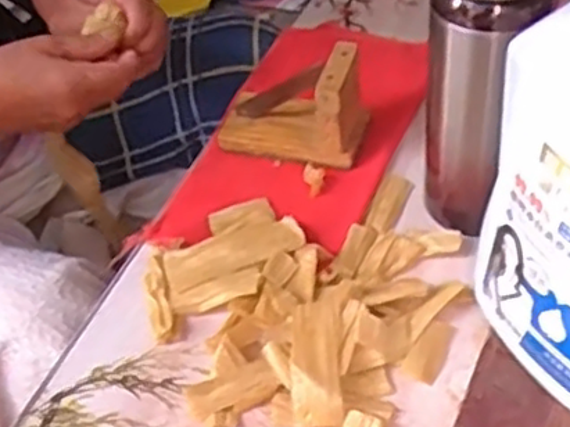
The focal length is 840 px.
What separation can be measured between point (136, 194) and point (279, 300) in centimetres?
40.4

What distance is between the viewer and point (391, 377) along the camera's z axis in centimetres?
52.4

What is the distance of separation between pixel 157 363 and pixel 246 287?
0.077 metres

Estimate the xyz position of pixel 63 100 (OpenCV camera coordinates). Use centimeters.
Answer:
(-16.9, -8.6, 64.3)

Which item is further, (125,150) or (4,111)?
(125,150)

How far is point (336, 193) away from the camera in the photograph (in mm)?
646

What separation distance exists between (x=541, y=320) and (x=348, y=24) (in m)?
0.447

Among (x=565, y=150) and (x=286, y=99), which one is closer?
(x=565, y=150)

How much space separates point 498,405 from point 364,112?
0.275m

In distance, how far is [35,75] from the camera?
0.625 meters

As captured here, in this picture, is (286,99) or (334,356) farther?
(286,99)

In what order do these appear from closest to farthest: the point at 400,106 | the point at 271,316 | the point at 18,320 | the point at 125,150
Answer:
the point at 271,316
the point at 18,320
the point at 400,106
the point at 125,150

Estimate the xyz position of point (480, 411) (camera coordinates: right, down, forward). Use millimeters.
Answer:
(114, 115, 488)

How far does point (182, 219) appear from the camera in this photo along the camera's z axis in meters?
0.644

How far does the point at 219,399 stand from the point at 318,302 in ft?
0.292

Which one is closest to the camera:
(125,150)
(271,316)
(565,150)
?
(565,150)

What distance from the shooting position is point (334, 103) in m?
0.622

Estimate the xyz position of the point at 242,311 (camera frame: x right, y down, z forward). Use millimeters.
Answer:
(-28, 65, 558)

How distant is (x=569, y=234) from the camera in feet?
1.320

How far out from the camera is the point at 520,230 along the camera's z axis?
1.449 ft

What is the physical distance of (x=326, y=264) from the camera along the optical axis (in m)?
0.581

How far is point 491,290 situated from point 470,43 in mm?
149

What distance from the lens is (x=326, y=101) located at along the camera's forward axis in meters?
0.622
